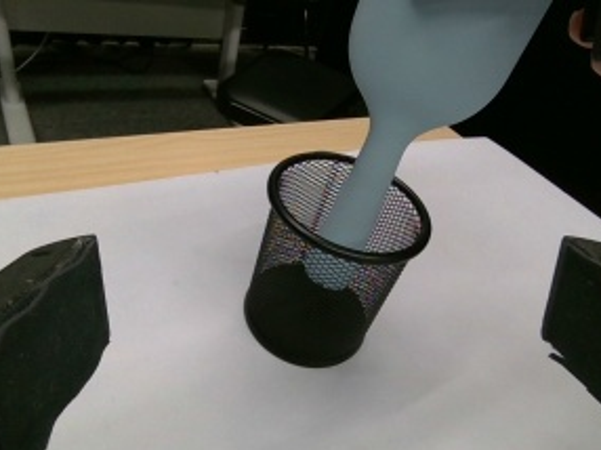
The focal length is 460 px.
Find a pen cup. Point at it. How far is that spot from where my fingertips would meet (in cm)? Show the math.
Where the fingertips would meet: pixel (336, 260), depth ≈ 11.2 cm
Pen cup: pixel (322, 282), depth ≈ 23.1 cm
Ahead = object depth − fingertip depth = 23.1 − 11.2 = 11.9 cm
Right of the fingertips ≈ 0.3 cm
Down from the fingertips ≈ 1.3 cm
Straight-line distance = √(ahead² + right² + down²) = √(11.9² + 0.3² + 1.3²) = 12.0 cm
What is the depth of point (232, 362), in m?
0.268
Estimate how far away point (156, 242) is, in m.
0.323
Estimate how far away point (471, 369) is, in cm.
31.0
